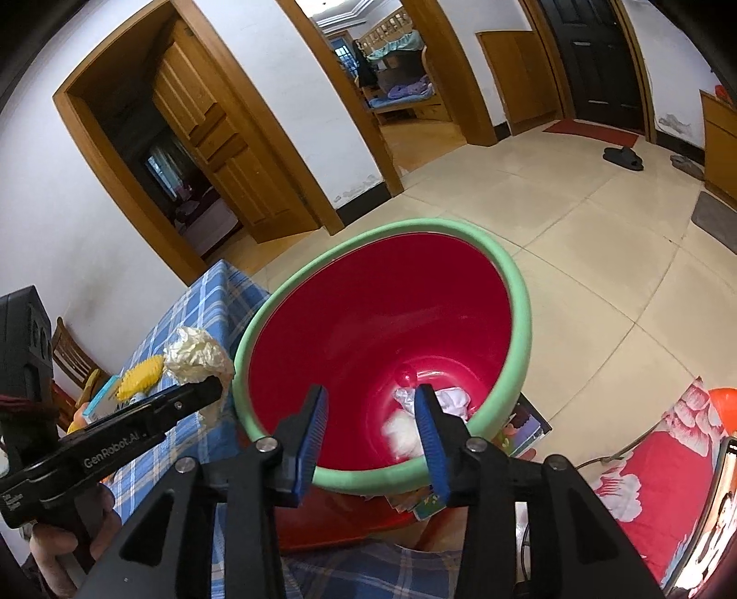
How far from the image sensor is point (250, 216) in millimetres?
2019

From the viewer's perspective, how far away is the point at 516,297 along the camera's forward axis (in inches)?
6.45

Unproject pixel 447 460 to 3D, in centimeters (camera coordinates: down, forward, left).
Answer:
(4.1, 7.5, -2.3)

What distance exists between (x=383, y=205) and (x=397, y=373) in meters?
1.441

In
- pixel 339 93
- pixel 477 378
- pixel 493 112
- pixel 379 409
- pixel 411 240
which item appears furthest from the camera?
pixel 493 112

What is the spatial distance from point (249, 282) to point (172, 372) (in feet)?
1.234

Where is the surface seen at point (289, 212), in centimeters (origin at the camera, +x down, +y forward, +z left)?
(-74.7, 180.0, 54.8)

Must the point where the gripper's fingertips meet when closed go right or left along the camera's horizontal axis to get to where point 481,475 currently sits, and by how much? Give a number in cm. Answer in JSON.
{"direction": "right", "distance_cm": 2.9}

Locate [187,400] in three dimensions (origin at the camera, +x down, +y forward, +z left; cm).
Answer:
(4.7, 13.7, 10.7)

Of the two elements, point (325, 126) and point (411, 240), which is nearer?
point (411, 240)

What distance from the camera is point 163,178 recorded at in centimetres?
337.0

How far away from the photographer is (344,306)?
331 millimetres

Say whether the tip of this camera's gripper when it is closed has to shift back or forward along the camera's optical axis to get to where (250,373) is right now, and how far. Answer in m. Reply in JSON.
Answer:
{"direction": "forward", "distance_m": 0.101}

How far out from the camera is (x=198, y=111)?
1.246 metres

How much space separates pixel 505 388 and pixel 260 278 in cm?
183.1

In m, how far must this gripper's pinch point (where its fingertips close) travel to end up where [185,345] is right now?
0.116

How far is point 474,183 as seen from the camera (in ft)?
4.483

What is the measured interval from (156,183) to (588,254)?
550.1 cm

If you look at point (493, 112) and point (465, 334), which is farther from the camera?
point (493, 112)

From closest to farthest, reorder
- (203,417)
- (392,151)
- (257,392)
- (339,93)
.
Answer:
(203,417) < (257,392) < (339,93) < (392,151)

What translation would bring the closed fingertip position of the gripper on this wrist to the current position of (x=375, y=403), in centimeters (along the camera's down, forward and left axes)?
(9.0, 28.9, -0.8)

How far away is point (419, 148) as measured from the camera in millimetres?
2187

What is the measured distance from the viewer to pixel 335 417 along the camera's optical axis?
34.7 cm

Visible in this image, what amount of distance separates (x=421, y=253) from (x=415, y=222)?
3.4cm

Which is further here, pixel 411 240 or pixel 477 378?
pixel 477 378

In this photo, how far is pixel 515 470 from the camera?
0.069 m

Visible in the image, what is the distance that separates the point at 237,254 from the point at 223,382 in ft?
8.567
